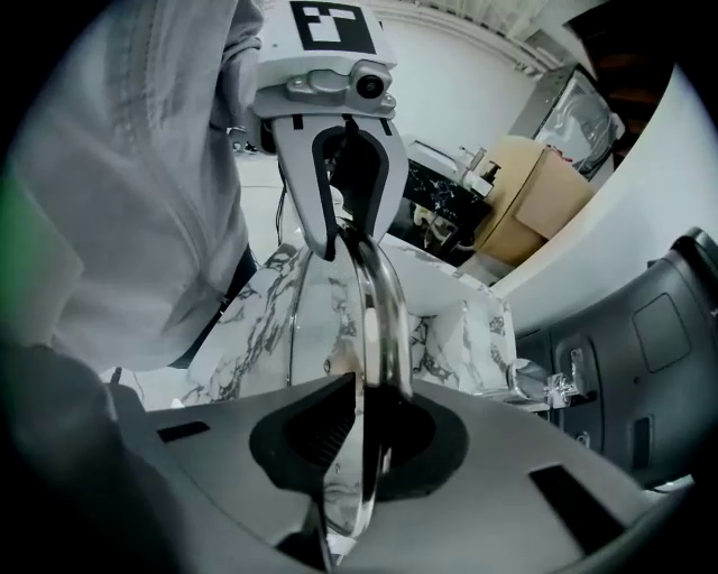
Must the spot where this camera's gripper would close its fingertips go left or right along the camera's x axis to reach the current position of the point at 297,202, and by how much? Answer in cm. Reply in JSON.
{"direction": "left", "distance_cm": 3.0}

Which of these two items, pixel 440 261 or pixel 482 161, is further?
pixel 482 161

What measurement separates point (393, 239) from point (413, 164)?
0.450 meters

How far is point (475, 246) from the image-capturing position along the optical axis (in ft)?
2.150

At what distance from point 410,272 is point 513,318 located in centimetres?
71.8

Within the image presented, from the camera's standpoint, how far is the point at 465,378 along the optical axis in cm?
23.9

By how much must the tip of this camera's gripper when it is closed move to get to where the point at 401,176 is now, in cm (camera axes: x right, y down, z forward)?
(3.5, -13.8, 0.3)

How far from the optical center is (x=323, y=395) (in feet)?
0.244

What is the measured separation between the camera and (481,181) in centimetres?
50.0

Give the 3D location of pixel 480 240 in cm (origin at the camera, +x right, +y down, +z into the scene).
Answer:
(50.0, -21.6, 61.5)

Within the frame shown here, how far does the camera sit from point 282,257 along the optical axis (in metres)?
0.218

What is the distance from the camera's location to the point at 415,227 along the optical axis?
50.67 inches

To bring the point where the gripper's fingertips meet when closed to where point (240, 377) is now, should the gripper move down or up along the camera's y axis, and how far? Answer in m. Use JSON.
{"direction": "down", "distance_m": 0.066}

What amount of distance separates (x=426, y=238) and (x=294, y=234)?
1.227 metres

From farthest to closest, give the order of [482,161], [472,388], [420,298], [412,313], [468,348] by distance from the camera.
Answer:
[482,161], [412,313], [420,298], [468,348], [472,388]

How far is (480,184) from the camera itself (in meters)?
0.510

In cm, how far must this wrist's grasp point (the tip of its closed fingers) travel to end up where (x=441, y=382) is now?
25.6

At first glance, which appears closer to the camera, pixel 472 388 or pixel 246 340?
pixel 246 340

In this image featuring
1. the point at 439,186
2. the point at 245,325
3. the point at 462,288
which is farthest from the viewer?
the point at 439,186

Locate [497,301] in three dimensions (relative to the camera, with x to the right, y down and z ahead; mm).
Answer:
(285, 21, 301)

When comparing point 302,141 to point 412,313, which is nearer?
point 302,141

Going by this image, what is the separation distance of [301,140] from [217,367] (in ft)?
0.679

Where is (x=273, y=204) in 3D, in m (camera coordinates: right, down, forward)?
(-0.790, -0.766, 1.289)

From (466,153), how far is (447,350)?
3.858 ft

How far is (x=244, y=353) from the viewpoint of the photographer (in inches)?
7.12

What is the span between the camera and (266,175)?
1.506 meters

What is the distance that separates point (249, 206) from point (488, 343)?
177.5 centimetres
